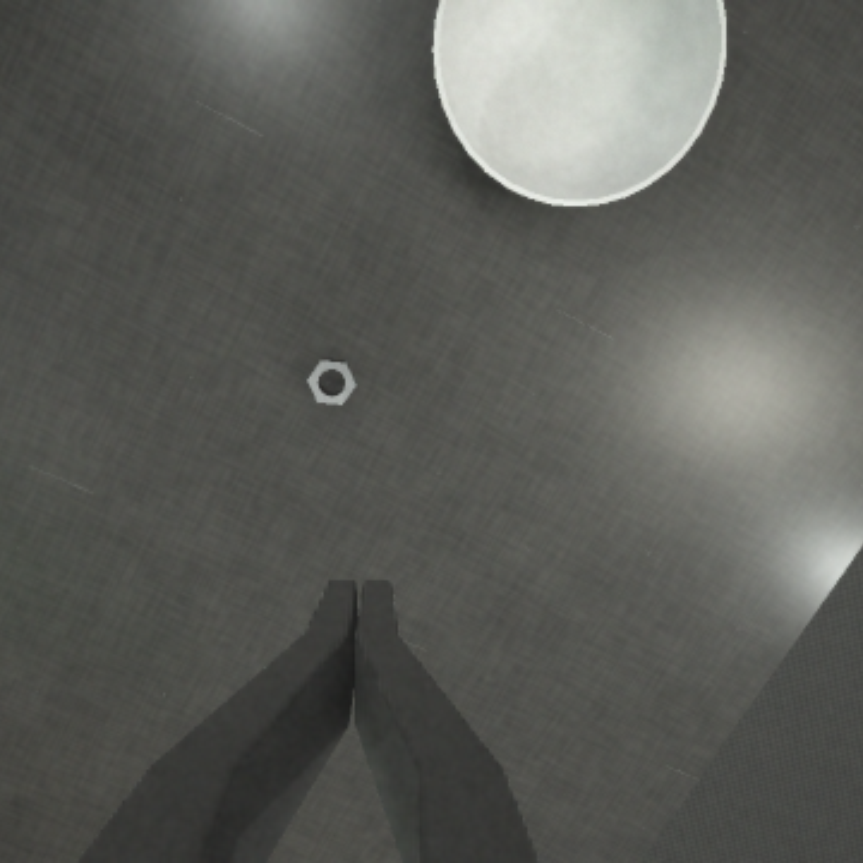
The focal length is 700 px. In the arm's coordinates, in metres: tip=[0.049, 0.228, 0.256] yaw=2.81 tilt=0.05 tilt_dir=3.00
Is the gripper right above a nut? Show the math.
Nut: pixel (322, 391)
Spot straight below the gripper: (374, 389)
Error right in the image ≈ -0.031 m
Error up in the image ≈ 0.000 m
Image right, in the arm's axes = (cos(yaw), sin(yaw)) = (cos(2.81), sin(2.81)) = (-0.946, 0.326)
Image up, in the arm's axes = (-sin(yaw), cos(yaw)) = (-0.326, -0.946)
Move = error right × image right + error up × image up = -0.031 × (-0.946, 0.326) + 0.000 × (-0.326, -0.946) = (0.029, -0.010) m
Goal = tip + move = (0.049, 0.228) + (0.029, -0.010) = (0.078, 0.218) m
Length of the move = √(0.029² + (-0.010)²) = 0.031 m
Lined up (within 0.02 m)? 0.031 ≥ 0.02, so no
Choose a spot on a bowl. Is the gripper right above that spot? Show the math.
Bowl: pixel (578, 89)
Spot straight below the gripper: (374, 389)
Error right in the image ≈ 0.118 m
Error up in the image ≈ 0.175 m
Image right, in the arm's axes = (cos(yaw), sin(yaw)) = (cos(2.81), sin(2.81)) = (-0.946, 0.326)
Image up, in the arm's axes = (-sin(yaw), cos(yaw)) = (-0.326, -0.946)
Move = error right × image right + error up × image up = 0.118 × (-0.946, 0.326) + 0.175 × (-0.326, -0.946) = (-0.169, -0.127) m
Goal = tip + move = (0.049, 0.228) + (-0.169, -0.127) = (-0.120, 0.101) m
Length of the move = √((-0.169)² + (-0.127)²) = 0.211 m
Lined up (within 0.02 m)? 0.211 ≥ 0.02, so no
